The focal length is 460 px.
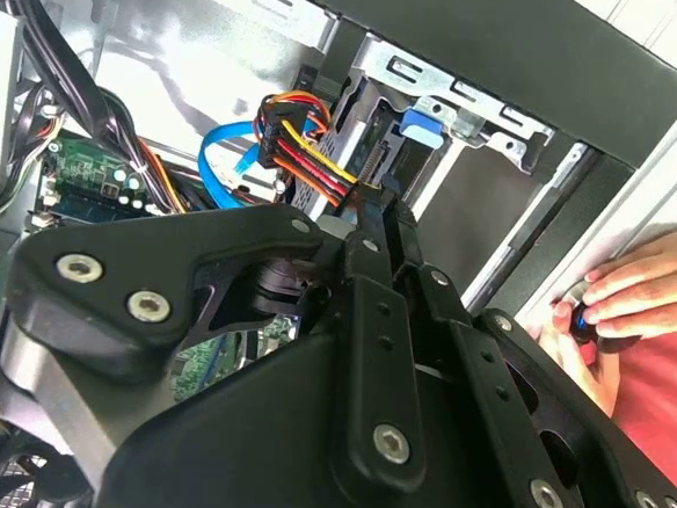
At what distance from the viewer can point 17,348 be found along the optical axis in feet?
0.23

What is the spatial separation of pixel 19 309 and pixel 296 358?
4.4 centimetres

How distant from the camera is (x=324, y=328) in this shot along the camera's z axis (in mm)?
101

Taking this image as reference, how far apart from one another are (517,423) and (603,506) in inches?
0.93

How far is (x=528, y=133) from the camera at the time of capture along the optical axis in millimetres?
171

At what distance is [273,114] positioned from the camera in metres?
0.16

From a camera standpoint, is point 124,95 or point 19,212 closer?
point 124,95

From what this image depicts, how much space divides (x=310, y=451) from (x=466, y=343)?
0.04 metres

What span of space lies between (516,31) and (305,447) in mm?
141

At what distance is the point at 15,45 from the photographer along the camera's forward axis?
0.14 metres

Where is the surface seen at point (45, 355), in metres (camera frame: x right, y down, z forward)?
(-0.044, 0.015, 0.069)

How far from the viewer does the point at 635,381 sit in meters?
0.64

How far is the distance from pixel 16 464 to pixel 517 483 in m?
0.41

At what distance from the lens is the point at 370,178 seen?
0.19 m

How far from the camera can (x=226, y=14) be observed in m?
0.29

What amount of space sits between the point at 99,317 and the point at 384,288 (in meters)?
0.06

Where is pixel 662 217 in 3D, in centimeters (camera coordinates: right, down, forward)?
(30.4, -3.4, 42.1)

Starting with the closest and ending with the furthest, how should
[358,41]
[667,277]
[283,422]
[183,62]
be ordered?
[283,422] < [358,41] < [183,62] < [667,277]

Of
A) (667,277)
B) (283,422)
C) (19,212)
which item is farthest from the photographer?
(667,277)

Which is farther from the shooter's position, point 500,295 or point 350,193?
point 500,295

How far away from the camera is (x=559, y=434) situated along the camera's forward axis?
0.329 feet

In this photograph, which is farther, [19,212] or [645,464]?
[19,212]

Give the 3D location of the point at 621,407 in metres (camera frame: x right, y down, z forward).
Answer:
(0.405, 0.219, 0.648)
